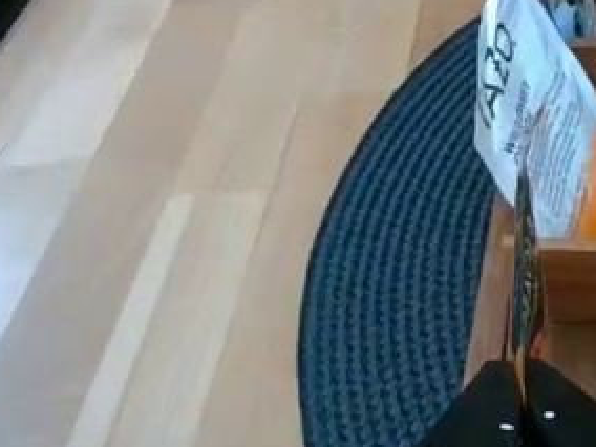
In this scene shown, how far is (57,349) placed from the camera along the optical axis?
26.3 centimetres

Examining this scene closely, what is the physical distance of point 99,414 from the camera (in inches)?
9.36

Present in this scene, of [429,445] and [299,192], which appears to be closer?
[429,445]

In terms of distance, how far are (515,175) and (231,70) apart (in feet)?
0.672

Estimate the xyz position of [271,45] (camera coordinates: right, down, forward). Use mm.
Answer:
(-10, -83, 337)

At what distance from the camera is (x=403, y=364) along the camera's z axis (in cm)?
20.6

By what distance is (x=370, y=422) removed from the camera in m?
0.199

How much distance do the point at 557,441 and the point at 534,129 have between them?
11.4 centimetres

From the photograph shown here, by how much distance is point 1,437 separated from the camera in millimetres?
246

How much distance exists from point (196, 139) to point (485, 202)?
135mm

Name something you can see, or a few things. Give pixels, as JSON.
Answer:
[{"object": "sachet", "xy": [523, 294]}]

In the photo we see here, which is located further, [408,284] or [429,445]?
[408,284]

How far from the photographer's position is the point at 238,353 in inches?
9.16

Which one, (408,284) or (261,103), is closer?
(408,284)

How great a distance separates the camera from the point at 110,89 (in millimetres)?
356

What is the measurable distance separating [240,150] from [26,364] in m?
0.113

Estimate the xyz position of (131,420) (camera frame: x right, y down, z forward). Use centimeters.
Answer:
(-5.2, 6.4, 23.1)

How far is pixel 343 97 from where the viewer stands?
29.6 cm
